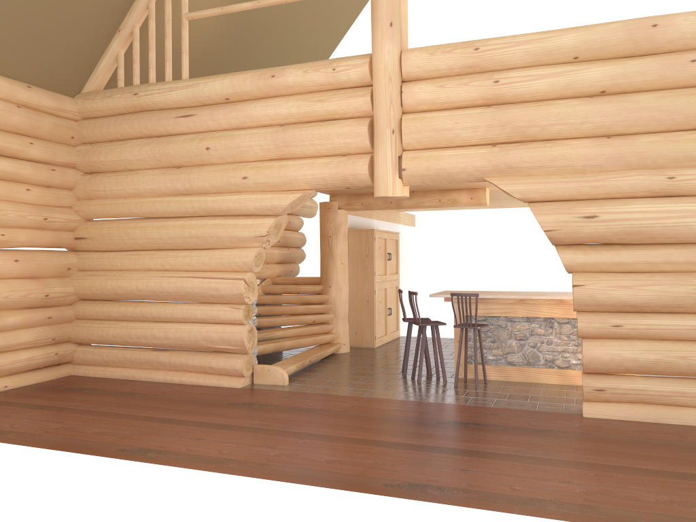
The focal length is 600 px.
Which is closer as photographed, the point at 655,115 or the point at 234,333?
the point at 655,115

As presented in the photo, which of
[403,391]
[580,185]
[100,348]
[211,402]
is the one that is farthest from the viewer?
[100,348]

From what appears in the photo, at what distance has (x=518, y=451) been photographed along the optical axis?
5609 mm

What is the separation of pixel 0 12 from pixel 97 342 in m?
4.81

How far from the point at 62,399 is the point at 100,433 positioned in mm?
1912

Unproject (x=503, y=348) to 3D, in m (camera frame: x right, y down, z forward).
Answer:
(2.29, 1.29, 8.88)

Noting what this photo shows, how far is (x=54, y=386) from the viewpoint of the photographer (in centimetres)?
868

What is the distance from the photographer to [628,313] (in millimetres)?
6800

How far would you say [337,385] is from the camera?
862 centimetres

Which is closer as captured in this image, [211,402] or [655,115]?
[655,115]

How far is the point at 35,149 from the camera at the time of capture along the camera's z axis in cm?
881

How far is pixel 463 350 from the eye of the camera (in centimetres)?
905

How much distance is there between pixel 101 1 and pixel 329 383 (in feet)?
21.3

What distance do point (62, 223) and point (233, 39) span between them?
4833 mm

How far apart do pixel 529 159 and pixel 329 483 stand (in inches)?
172

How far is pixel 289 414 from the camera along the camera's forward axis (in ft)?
22.9

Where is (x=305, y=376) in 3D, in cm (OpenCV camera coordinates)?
(-65, 178, 929)

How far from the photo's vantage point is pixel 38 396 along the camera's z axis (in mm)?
8027

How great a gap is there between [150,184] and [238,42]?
4.18 m

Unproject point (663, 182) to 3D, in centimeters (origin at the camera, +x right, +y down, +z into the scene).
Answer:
(346, -86, 662)

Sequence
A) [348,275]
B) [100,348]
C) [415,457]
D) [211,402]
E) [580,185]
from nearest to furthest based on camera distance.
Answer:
1. [415,457]
2. [580,185]
3. [211,402]
4. [100,348]
5. [348,275]

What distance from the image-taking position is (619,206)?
6.74 m

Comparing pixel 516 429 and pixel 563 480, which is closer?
pixel 563 480
